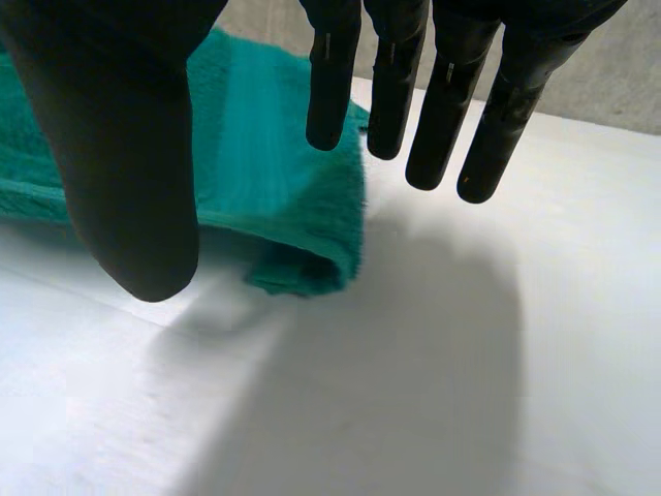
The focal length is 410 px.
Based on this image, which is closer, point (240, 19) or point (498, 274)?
point (498, 274)

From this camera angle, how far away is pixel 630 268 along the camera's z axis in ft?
0.943

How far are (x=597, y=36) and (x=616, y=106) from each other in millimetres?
90

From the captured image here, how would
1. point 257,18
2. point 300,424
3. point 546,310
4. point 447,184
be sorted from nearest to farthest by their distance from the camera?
point 300,424, point 546,310, point 447,184, point 257,18

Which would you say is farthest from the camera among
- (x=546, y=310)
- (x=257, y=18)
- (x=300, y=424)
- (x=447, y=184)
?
(x=257, y=18)

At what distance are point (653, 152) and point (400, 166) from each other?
0.324 metres

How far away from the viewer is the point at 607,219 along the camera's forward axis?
34.2 cm

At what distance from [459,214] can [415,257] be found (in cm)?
7.6

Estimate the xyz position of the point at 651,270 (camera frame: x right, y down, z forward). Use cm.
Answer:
(23.0, 1.8, 28.6)

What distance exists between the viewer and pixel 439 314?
0.767 ft

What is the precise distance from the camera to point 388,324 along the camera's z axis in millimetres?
224

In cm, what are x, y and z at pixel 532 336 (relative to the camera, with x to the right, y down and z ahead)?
(11.5, 5.1, 22.6)

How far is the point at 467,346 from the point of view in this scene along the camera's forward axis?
0.708ft

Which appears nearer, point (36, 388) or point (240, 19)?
point (36, 388)

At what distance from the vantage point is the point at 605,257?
29.6cm

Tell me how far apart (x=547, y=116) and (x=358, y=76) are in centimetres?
26.3

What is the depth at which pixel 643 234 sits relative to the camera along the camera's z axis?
1.067 ft

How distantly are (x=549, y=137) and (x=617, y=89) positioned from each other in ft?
0.416

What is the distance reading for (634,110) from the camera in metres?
0.508

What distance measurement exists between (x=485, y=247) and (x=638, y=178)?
238mm

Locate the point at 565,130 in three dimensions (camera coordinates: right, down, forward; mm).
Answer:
(293, -140, 496)

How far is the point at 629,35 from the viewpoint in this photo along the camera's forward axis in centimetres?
47.6

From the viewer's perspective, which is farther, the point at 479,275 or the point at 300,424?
the point at 479,275
